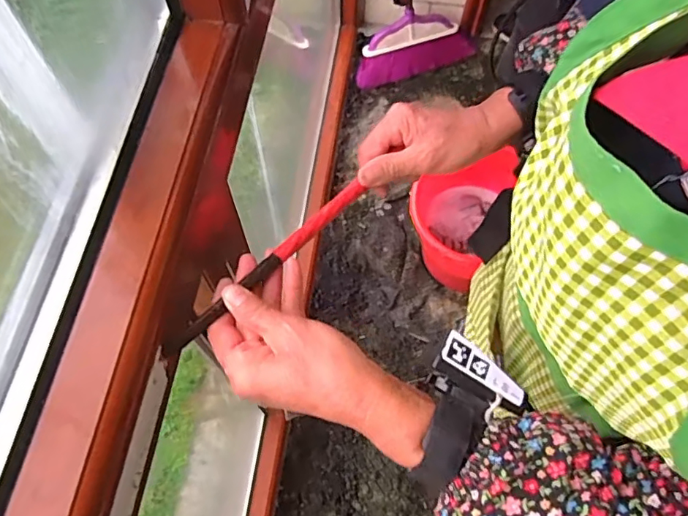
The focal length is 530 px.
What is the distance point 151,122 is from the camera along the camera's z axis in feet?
1.190

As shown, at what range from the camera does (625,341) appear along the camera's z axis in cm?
22.5

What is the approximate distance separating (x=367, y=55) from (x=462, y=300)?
2.473ft

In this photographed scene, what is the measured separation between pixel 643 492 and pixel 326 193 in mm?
1229

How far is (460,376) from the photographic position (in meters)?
0.332

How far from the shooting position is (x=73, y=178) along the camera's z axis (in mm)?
337

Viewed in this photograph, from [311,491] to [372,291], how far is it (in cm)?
47.5

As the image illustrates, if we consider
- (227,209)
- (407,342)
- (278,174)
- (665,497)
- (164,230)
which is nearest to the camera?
(665,497)

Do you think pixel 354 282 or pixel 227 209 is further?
pixel 354 282

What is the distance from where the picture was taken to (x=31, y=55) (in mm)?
283

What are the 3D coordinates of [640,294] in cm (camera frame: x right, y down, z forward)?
(11.9, 1.5, 21.1)

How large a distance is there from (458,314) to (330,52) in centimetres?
85.0

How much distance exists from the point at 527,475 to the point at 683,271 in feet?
0.478

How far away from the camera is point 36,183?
0.302m

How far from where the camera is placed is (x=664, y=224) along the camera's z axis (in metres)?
0.180

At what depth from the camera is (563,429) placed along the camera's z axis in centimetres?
30.2

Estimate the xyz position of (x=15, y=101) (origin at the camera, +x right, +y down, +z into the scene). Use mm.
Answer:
(-170, -81, 276)

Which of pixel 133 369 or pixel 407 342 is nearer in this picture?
pixel 133 369

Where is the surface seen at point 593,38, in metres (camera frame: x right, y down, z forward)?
(0.129, -0.113, 0.273)

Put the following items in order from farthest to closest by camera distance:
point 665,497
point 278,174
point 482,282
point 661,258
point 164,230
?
point 278,174 → point 482,282 → point 164,230 → point 665,497 → point 661,258

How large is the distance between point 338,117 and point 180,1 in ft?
3.531

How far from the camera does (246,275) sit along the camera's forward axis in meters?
0.367

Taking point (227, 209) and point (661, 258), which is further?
point (227, 209)
